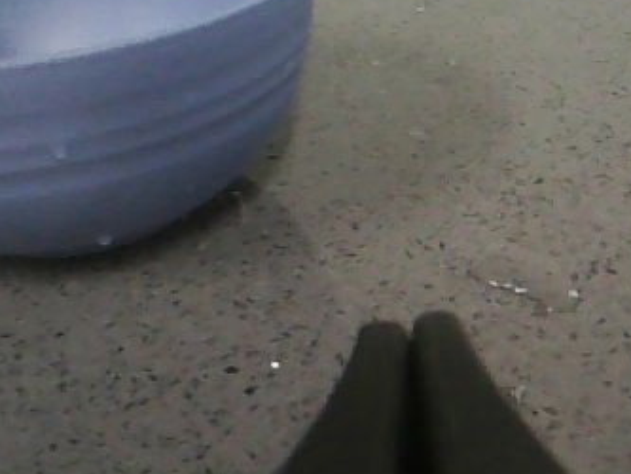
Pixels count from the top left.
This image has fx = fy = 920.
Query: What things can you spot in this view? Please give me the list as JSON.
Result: ["blue-purple ribbed bowl", "speckled grey-brown surface", "dark gripper fingers"]
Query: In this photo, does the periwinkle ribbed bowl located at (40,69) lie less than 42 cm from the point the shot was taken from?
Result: Yes
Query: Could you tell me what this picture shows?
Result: A close-up from a gripper camera shows part of a blue-purple ribbed bowl on a speckled grey-brown surface, with dark gripper fingers at the bottom.
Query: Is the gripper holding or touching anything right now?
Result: The gripper doesn't appear to be holding anything, as its dark fingers are closed together over the speckled surface.
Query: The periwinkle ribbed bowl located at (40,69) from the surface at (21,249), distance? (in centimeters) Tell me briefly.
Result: roughly 6.0 cm
